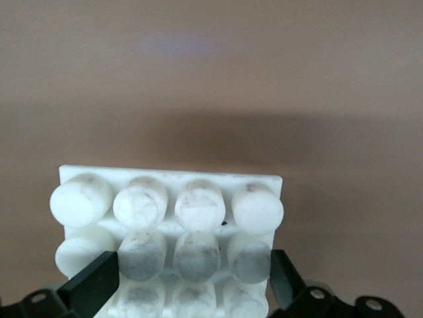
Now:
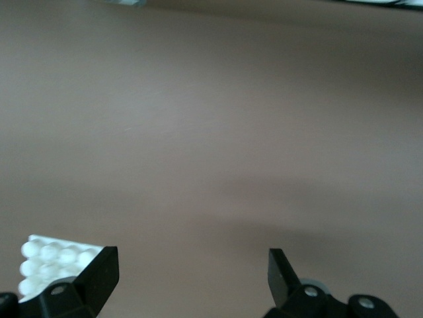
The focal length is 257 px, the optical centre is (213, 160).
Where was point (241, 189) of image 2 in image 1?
[251, 41]
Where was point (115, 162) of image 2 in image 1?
out of view
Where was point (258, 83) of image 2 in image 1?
out of view
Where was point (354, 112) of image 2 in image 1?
out of view
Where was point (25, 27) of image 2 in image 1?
out of view
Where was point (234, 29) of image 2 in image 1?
out of view
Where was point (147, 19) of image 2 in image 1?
out of view
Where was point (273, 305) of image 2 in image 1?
on the gripper
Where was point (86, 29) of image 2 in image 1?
out of view
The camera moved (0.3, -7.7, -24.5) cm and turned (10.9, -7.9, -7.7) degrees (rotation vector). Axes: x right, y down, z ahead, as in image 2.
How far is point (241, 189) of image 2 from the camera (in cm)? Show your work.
Match in image 1: (251, 41)
Lens distortion: small
Corrected for the turn = (251, 41) rotated by (-10.9, 7.9, 7.7) degrees = (297, 101)
Parallax in y = 101 - 189 = -88 px
Pixels from centre = 101 - 160 = -59 px
Depth = (focal length × move down - pixels from centre × move ahead) / parallax = (257 × (-7.7) - (-59) × (-24.5)) / (-88) = (-1978.9 - 1445.5) / (-88) = -3424.4 / (-88) = 38.9 cm
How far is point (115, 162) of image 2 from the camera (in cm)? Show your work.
Match in image 1: out of view, so can't triangulate
Estimated depth ≈ 40.1 cm
